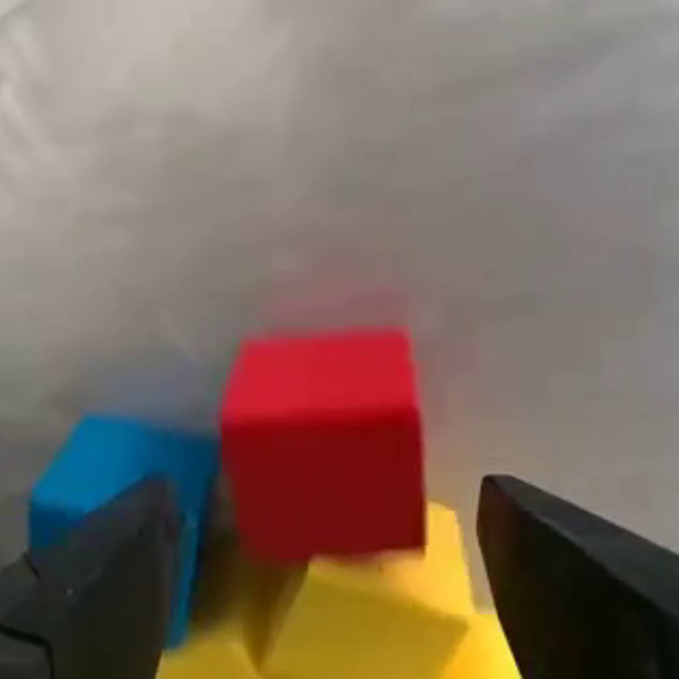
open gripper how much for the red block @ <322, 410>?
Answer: Approx. 3.1 cm.
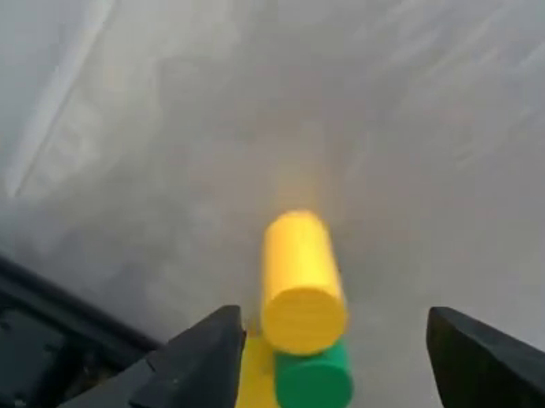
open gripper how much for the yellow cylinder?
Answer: Approx. 2.8 cm.
